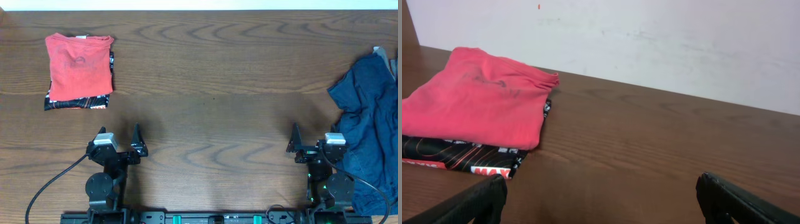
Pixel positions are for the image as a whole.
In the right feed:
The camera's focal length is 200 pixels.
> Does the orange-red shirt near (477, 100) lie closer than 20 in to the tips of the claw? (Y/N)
Y
